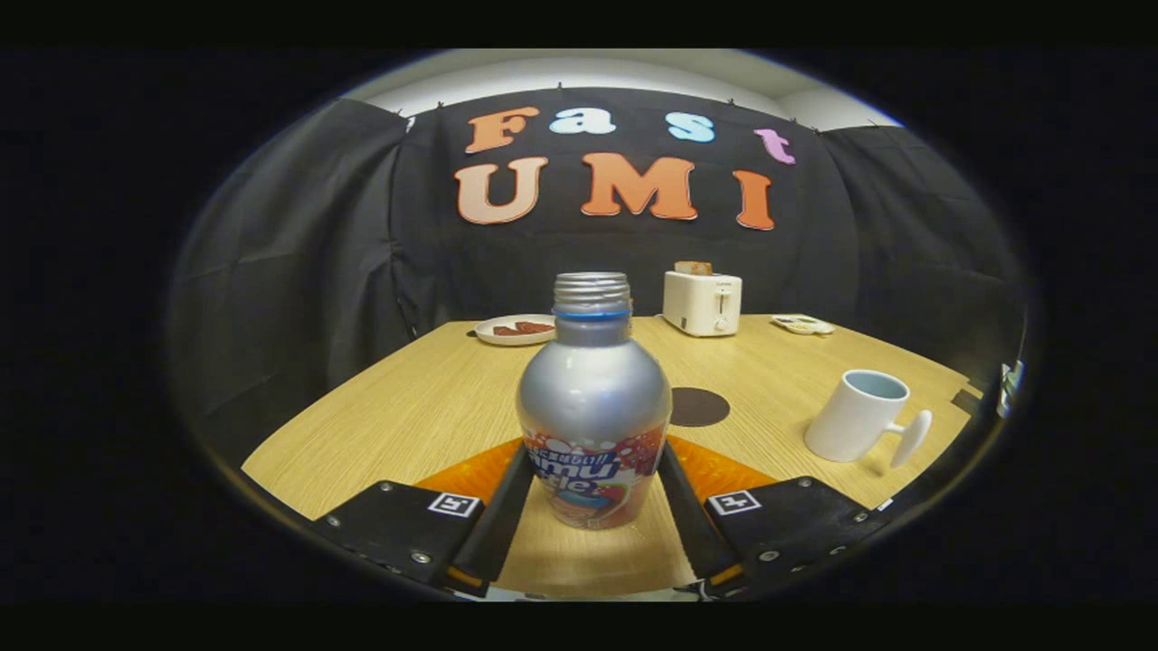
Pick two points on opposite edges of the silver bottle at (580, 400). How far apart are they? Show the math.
True size ≈ 5.9 cm
Edge pixels: (517, 400), (670, 400)
Apparent size = 670 - 517 = 153 px
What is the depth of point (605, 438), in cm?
9.9
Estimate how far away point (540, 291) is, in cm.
78.8
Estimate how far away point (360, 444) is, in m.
0.22
